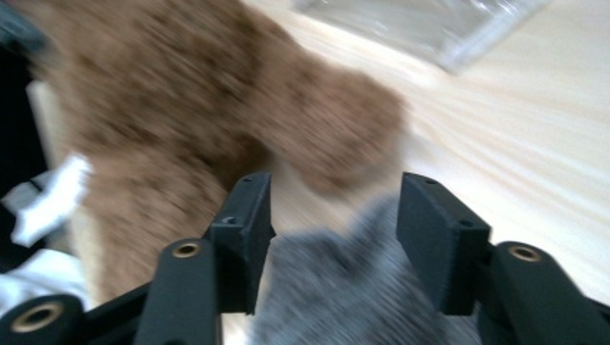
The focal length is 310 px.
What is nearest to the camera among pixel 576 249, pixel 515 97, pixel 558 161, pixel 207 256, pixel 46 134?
pixel 207 256

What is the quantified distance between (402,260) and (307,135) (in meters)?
0.10

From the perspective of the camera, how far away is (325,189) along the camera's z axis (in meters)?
0.21

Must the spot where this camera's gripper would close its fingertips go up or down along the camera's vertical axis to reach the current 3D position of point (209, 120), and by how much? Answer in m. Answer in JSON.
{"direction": "up", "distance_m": 0.041}

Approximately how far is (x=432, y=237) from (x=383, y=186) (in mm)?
131

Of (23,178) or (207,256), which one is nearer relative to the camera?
(207,256)

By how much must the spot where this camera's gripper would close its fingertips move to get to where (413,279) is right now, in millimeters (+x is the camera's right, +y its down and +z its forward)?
(40, 42, 28)

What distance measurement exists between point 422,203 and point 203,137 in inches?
6.36

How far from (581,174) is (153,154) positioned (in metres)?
0.26

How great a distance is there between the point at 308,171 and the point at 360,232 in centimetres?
6.0

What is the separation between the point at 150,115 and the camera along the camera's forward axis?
0.19 m

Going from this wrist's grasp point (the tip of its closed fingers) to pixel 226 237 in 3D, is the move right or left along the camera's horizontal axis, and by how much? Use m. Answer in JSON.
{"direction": "left", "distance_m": 0.026}

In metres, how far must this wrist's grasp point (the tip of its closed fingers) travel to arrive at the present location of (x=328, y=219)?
0.10

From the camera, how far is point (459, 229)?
0.07 m

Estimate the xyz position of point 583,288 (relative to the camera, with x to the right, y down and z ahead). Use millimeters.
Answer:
(130, 54, 145)

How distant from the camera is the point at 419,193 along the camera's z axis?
0.288ft

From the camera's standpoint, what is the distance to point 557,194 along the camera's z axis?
0.17 metres

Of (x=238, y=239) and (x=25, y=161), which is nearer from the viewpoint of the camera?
(x=238, y=239)

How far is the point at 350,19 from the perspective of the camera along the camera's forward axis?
358 mm

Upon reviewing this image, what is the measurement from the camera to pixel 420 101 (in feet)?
0.81

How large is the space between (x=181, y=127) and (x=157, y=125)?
0.01 m

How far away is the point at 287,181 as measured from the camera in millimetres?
235

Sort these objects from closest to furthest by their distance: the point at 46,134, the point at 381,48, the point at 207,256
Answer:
1. the point at 207,256
2. the point at 381,48
3. the point at 46,134

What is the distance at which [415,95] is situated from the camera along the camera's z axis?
0.25 meters

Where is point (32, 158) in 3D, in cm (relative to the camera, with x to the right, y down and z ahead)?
(-104.8, -5.2, 119.3)

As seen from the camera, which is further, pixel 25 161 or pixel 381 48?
pixel 25 161

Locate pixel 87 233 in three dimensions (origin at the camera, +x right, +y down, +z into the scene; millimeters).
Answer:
(-182, 51, 260)
